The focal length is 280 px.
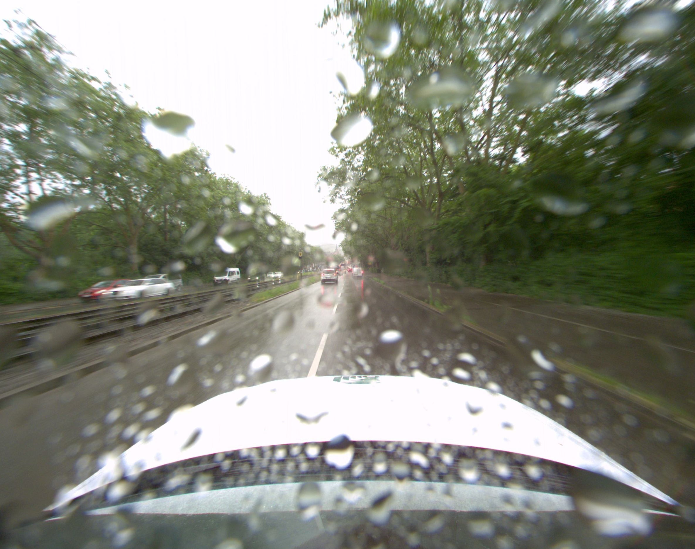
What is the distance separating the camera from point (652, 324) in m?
5.79

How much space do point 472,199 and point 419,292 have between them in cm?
627

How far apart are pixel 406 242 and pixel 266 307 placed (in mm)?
26565

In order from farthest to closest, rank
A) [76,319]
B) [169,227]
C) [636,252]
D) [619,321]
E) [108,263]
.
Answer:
[169,227] > [108,263] > [76,319] > [636,252] > [619,321]

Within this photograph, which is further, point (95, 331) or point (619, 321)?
point (95, 331)

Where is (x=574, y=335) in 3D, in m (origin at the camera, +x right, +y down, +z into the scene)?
(4.49, 1.19, 5.59)

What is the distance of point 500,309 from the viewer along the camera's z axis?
8932mm

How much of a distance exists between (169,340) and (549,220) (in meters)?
13.9

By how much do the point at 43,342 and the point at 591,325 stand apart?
40.3 feet

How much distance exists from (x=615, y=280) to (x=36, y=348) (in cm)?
1448

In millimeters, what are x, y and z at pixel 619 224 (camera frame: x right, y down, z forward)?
(7814, -1417, 8000)

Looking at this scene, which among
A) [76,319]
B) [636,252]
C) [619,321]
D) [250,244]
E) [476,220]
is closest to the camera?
[619,321]

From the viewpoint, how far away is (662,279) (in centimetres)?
667

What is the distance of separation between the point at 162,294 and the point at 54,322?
1265 cm

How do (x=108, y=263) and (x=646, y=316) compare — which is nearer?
(x=646, y=316)

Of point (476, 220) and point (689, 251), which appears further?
point (476, 220)

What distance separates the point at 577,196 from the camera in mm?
14764

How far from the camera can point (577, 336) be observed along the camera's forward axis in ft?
18.0

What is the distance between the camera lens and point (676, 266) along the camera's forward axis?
6259 mm

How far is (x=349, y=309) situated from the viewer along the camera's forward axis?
35.7 feet

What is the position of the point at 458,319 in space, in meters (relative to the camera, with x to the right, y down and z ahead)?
(3.09, 1.23, 7.85)

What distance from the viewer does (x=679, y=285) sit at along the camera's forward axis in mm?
6461

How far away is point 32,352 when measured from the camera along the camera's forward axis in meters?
5.92
